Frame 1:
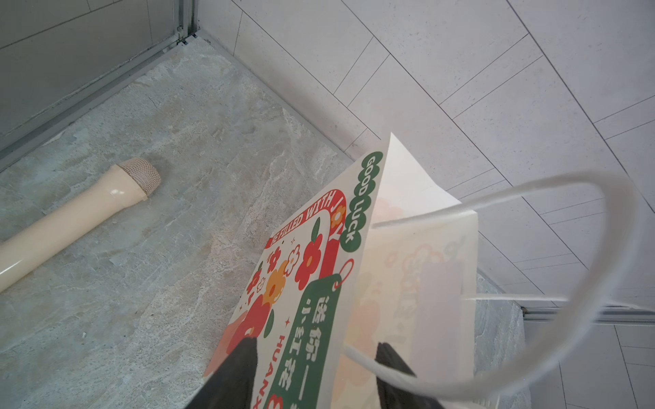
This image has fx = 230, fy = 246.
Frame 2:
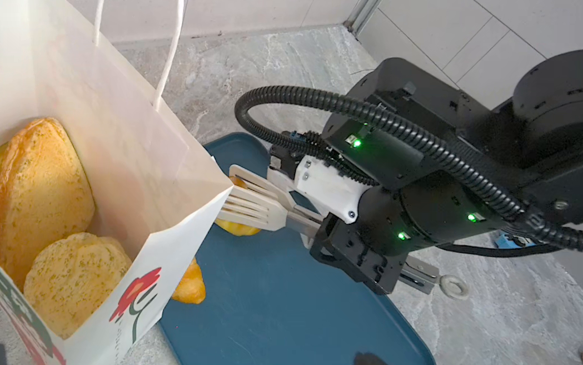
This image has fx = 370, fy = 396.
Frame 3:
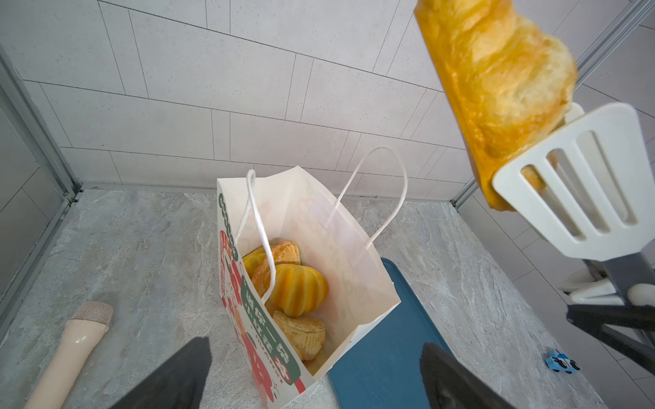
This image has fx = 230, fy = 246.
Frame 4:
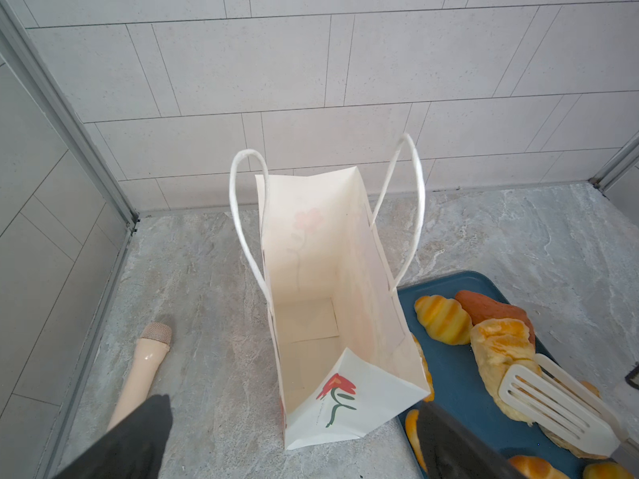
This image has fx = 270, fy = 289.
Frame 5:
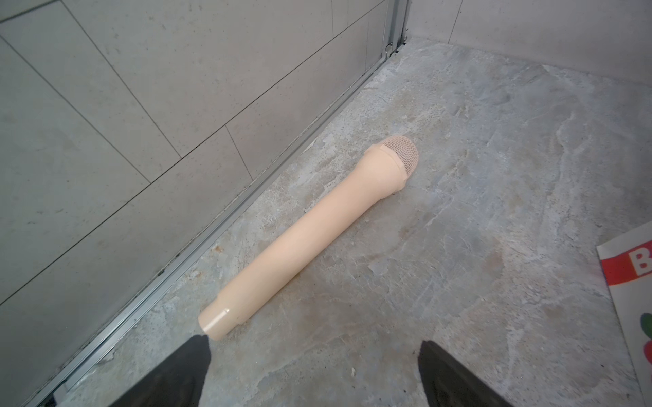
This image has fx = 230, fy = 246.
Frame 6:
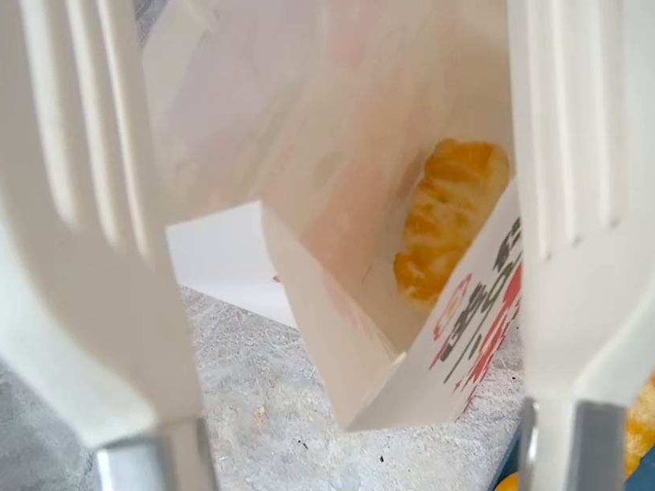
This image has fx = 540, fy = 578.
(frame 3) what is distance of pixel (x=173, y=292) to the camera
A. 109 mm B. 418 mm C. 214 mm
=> B
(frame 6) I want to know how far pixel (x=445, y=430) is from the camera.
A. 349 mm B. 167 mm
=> A
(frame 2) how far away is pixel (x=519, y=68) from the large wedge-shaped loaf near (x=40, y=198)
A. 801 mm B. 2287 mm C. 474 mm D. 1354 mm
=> A
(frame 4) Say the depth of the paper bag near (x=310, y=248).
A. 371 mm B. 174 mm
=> A
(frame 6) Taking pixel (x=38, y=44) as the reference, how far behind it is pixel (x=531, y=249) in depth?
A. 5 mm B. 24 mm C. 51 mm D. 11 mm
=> B
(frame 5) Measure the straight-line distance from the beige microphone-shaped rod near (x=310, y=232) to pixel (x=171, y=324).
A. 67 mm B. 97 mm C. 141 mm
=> C
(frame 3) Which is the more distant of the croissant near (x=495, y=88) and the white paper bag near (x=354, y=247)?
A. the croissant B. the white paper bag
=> B
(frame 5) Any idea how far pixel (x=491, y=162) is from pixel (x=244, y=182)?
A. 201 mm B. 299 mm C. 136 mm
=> B
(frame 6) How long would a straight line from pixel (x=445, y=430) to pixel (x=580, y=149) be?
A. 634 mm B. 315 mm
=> B
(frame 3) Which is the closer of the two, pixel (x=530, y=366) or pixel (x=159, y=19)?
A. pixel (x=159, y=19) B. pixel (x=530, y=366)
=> A
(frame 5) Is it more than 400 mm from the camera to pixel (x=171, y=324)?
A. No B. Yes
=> A
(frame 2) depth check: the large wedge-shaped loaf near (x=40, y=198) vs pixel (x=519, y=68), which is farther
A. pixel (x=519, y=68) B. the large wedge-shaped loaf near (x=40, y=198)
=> A
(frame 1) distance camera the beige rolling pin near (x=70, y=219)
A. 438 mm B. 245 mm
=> B
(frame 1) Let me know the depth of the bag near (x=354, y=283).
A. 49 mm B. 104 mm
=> B
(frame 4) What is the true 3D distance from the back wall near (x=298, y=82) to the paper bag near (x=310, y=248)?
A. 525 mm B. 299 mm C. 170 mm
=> B
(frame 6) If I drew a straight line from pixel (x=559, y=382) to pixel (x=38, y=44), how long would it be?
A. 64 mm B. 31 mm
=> A
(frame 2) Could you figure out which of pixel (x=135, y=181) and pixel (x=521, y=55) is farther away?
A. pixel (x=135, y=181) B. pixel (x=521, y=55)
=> B
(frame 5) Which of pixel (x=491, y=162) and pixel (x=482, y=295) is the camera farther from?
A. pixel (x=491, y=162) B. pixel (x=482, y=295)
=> A
